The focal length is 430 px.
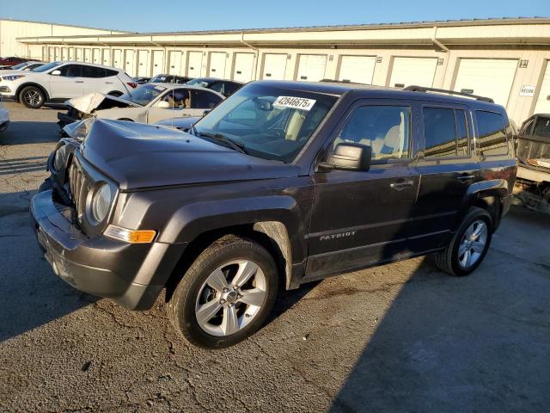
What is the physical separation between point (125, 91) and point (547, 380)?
1535cm

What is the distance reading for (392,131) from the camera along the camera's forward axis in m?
3.66

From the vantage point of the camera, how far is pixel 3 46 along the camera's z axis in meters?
73.6

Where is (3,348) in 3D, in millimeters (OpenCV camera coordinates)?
(-1769, 919, 2771)

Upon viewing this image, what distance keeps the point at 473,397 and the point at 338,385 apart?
919 mm

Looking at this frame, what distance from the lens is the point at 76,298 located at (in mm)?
3436

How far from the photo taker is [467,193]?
434 centimetres

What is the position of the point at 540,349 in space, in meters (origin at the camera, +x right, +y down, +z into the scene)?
(2.20, 1.19, 3.54)

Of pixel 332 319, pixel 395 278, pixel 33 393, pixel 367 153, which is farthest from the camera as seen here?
pixel 395 278

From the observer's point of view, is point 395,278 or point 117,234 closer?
point 117,234

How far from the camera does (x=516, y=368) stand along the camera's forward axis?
3236mm

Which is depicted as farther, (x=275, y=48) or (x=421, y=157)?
(x=275, y=48)

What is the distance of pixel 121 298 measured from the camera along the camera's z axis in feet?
8.59

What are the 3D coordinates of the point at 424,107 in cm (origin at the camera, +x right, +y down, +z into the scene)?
(136, -90, 389)

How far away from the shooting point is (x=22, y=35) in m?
72.8

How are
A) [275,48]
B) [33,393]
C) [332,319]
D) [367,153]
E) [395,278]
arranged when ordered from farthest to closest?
[275,48]
[395,278]
[332,319]
[367,153]
[33,393]

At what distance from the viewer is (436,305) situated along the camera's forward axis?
409cm

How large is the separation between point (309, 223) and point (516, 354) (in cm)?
203

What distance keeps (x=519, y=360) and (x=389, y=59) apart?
16.0 meters

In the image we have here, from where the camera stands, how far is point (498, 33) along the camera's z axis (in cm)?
1337

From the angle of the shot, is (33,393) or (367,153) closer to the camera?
(33,393)

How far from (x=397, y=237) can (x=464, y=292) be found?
1.25 m

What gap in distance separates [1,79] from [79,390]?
51.0ft
